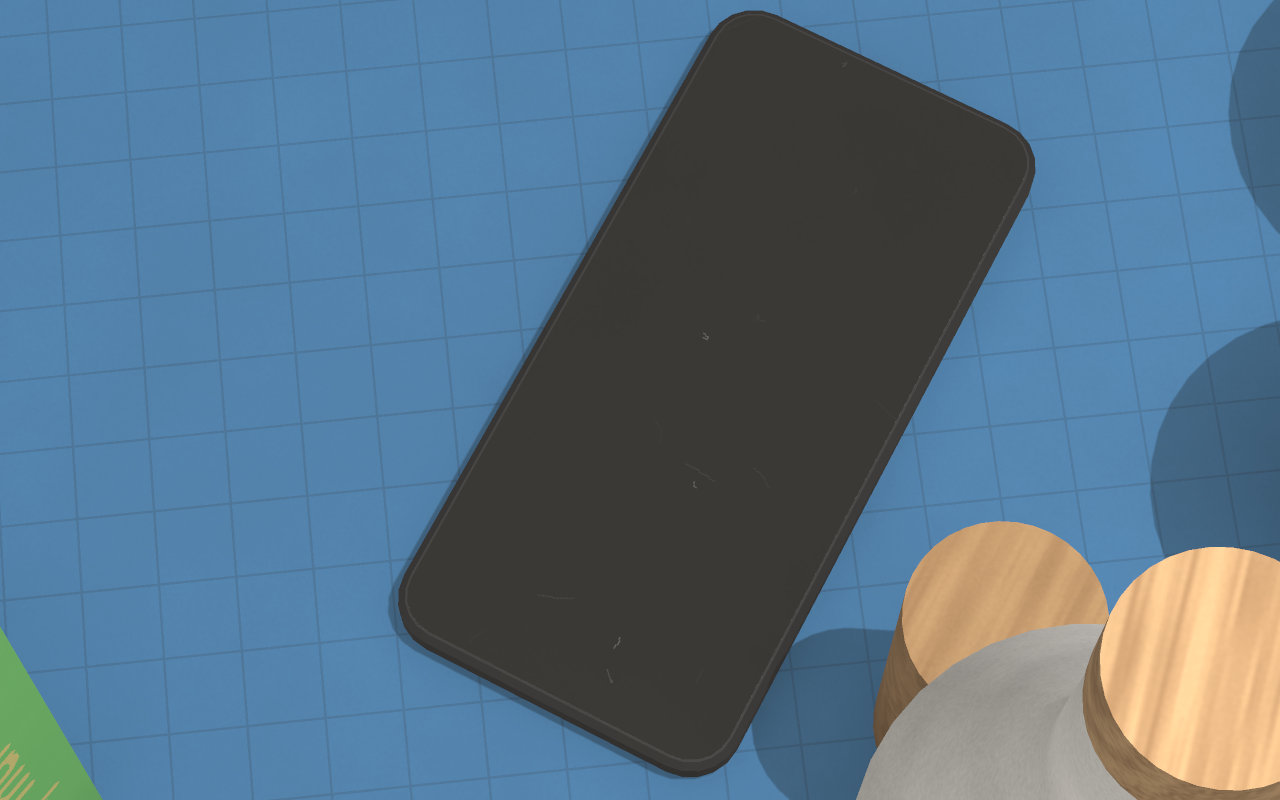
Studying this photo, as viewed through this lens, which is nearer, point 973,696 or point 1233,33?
point 973,696

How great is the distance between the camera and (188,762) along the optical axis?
2.399 feet

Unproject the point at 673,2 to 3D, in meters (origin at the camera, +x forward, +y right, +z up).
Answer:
(0.789, 0.007, 0.087)

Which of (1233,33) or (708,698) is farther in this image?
(1233,33)

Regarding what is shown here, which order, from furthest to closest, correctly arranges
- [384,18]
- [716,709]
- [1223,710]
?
[384,18] → [716,709] → [1223,710]

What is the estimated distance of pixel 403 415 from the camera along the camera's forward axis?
0.76 metres

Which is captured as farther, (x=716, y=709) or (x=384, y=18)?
(x=384, y=18)

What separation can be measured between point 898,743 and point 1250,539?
231 millimetres

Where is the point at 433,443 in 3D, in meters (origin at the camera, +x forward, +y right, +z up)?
(0.754, -0.043, -0.009)

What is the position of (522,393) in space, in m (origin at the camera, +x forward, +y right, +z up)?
(0.749, -0.024, 0.001)

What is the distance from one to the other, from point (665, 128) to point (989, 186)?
70mm

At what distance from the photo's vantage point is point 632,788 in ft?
2.40

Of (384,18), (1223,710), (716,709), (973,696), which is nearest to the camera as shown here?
(1223,710)

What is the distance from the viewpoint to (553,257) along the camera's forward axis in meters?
0.77

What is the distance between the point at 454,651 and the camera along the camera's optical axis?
2.401 feet

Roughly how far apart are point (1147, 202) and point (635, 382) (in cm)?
11.9

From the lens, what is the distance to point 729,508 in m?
0.74

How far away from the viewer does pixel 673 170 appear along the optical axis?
766mm

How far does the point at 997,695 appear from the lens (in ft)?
1.70

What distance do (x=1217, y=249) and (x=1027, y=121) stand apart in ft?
0.16

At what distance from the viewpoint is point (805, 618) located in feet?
2.42

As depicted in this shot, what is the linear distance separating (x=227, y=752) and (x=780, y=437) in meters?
0.13

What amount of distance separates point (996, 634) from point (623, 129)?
170 millimetres
